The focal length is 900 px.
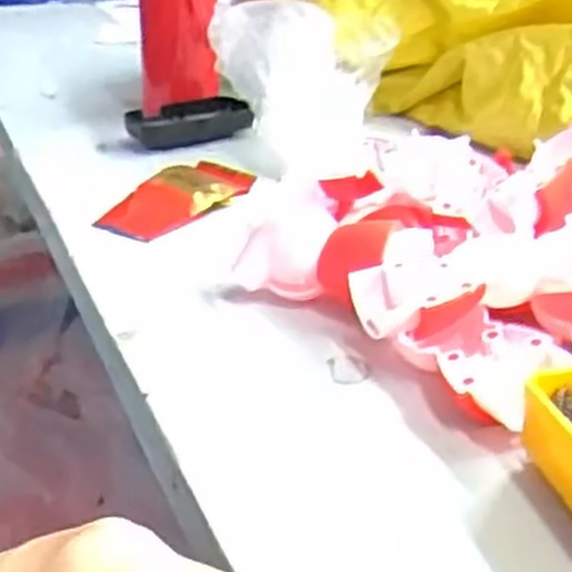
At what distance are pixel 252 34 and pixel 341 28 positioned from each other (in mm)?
86

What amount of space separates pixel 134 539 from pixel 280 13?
0.572m

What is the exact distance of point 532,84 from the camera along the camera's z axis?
71.1 cm

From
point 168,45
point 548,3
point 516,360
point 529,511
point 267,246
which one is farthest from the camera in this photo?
point 168,45

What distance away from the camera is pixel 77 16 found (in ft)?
4.356

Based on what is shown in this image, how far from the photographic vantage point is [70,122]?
0.830 m

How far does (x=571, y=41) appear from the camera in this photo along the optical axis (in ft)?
2.327

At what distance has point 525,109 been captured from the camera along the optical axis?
2.345ft

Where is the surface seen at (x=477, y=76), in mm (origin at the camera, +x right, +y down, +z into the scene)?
(161, -176, 750)

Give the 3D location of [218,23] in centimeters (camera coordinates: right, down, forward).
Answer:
(-5.5, -21.4, 72.2)

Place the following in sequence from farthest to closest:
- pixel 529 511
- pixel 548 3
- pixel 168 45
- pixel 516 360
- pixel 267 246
pixel 168 45, pixel 548 3, pixel 267 246, pixel 516 360, pixel 529 511

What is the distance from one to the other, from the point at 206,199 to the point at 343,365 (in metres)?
0.217

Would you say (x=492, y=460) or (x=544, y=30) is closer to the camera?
(x=492, y=460)

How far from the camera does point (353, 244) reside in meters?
0.478

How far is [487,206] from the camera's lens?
50.9 centimetres

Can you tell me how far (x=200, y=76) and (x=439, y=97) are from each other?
0.227m

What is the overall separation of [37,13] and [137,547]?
4.277ft

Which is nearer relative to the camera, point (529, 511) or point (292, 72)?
point (529, 511)

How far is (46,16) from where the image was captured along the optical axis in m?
1.364

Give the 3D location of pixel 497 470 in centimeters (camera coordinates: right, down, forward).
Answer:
(8.6, 7.5, 37.6)

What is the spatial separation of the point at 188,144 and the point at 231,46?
3.60 inches

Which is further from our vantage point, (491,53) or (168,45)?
(168,45)

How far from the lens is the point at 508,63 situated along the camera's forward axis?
0.725 metres
